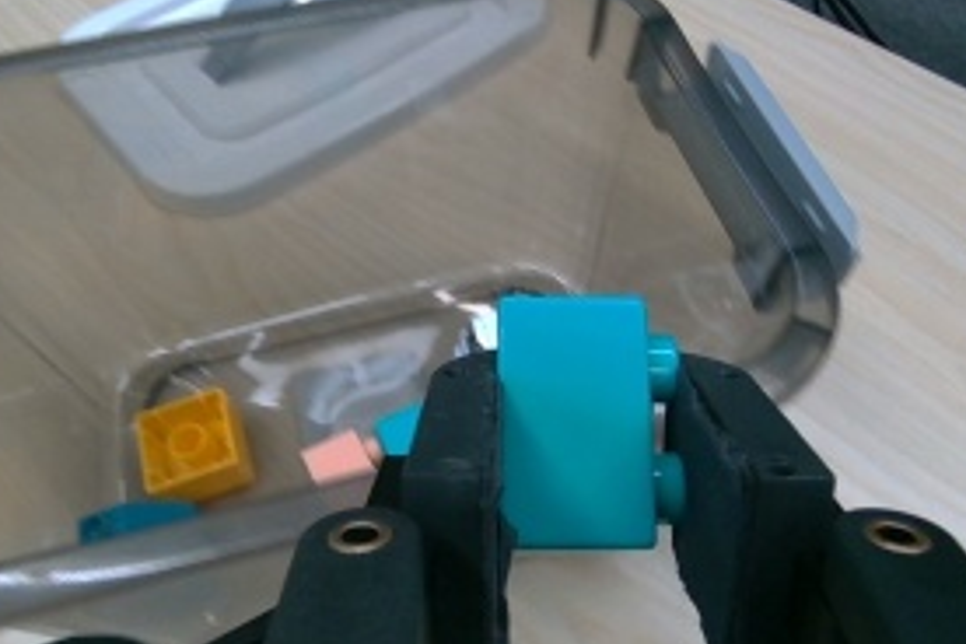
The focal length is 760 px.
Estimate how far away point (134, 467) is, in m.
0.289
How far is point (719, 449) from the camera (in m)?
0.082
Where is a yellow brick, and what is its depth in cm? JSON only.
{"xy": [190, 428], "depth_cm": 27.6}
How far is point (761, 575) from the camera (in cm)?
7.6
